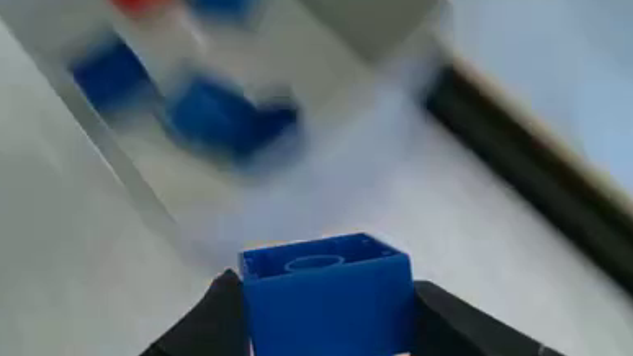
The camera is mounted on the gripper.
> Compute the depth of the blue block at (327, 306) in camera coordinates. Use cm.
Approximately 9.7 centimetres.
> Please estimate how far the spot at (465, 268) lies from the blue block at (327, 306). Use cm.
That's roughly 15.4 centimetres.
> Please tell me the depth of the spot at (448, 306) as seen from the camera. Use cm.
Depth: 9.2 centimetres.
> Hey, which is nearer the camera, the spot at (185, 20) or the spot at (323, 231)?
Going with the spot at (323, 231).
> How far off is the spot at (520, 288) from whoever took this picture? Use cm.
Approximately 23.2 centimetres.
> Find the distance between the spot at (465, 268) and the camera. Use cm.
The camera is 23.6 centimetres from the spot at (465, 268).
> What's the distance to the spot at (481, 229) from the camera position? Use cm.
It's 24.3 centimetres away.
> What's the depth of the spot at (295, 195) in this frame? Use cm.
That's 25.1 centimetres.
